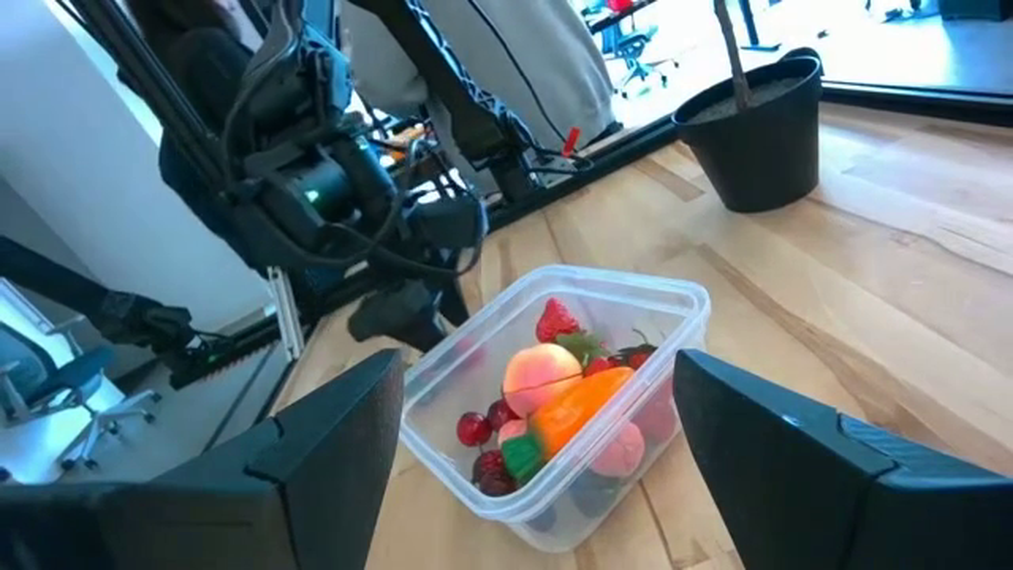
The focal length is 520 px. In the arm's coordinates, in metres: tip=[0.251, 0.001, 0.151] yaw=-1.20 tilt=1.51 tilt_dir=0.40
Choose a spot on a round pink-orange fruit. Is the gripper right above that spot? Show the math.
Round pink-orange fruit: pixel (540, 372)
Going straight down, the gripper lands: below the picture
Offset right in the picture ≈ -0.043 m
Offset up in the picture ≈ 0.176 m
Picture right, in the arm's axes = (cos(yaw), sin(yaw)) = (cos(-1.20), sin(-1.20)) = (0.362, -0.932)
Picture up, in the arm's axes = (-sin(yaw), cos(yaw)) = (0.932, 0.362)
Move = offset right × picture right + offset up × picture up = -0.043 × (0.362, -0.932) + 0.176 × (0.932, 0.362) = (0.148, 0.104) m
New position = tip + move = (0.251, 0.001) + (0.148, 0.104) = (0.399, 0.105) m
Length of the move = √(0.148² + 0.104²) = 0.181 m
Lined up (within 0.02 m)? 0.181 ≥ 0.02, so no
